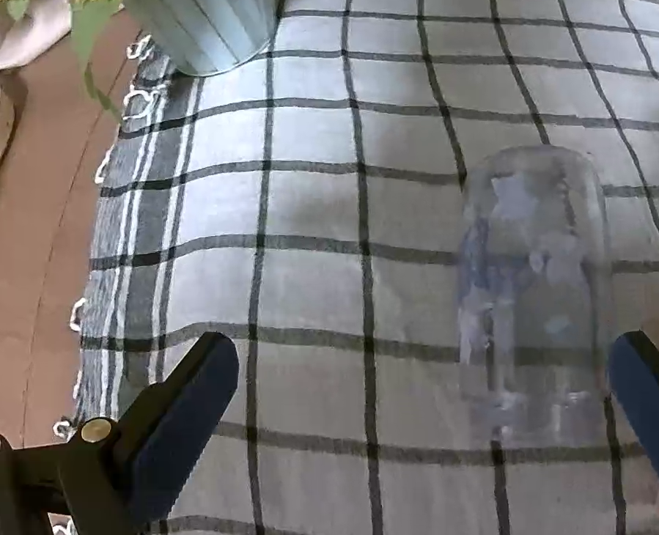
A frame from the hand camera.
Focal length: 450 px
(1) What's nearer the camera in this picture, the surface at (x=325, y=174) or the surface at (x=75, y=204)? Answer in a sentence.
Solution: The closer one is the surface at (x=325, y=174).
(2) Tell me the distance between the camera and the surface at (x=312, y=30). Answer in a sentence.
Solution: Its depth is about 32.5 centimeters.
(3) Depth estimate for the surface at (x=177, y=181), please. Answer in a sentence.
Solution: It's 29.0 centimeters away.
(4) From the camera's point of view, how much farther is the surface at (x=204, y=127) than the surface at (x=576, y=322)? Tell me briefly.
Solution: Close to 15.7 centimeters.
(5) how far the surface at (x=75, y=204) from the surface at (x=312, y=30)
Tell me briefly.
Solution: Around 23.4 centimeters.
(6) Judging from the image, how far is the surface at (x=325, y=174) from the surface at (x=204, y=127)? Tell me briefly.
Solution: Somewhere around 10.5 centimeters.
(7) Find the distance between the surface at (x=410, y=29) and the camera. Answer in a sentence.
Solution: It's roughly 30.7 centimeters from the lens.
